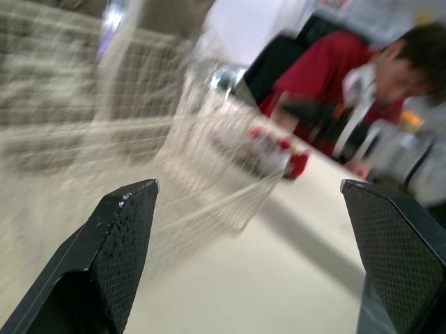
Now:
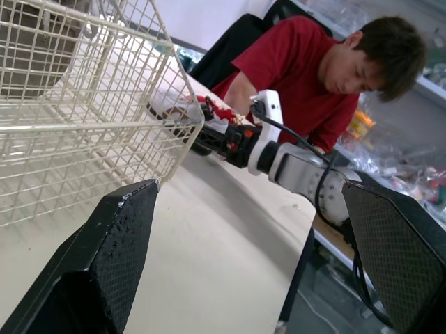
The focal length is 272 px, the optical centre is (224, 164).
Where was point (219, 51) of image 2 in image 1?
[259, 67]
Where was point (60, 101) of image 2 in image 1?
[161, 159]
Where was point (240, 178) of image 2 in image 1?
[302, 200]
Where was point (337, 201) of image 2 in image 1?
hidden
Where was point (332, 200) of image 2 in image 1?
hidden
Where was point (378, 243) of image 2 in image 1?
on the gripper
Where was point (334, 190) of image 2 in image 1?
hidden
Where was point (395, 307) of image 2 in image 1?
on the gripper
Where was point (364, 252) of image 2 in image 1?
on the gripper
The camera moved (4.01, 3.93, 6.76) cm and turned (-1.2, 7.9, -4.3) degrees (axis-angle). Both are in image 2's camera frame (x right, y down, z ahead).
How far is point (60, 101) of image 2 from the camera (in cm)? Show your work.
Match in image 1: (161, 159)
Lens distortion: small
Corrected for the turn = (161, 159) rotated by (1.2, -7.9, 4.3) degrees = (121, 147)
Parallax in x = 121 − 60 = 61 px
Pixels from centre = 121 − 224 = -103 px
Depth = (focal length × move right − pixels from centre × move ahead) / parallax = (272 × 4.01 − (-103) × 6.76) / 61 = (1090.72 − (-696.28)) / 61 = 1787 / 61 = 29.3 cm
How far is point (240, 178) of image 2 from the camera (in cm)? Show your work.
Match in image 1: (302, 200)
Lens distortion: small
Corrected for the turn = (302, 200) rotated by (1.2, -7.9, 4.3) degrees = (260, 197)
Parallax in x = 260 − 240 = 20 px
Pixels from centre = 260 − 224 = 36 px
Depth = (focal length × move right − pixels from centre × move ahead) / parallax = (272 × 4.01 − 36 × 6.76) / 20 = (1090.72 − 243.36) / 20 = 847.36 / 20 = 42.4 cm
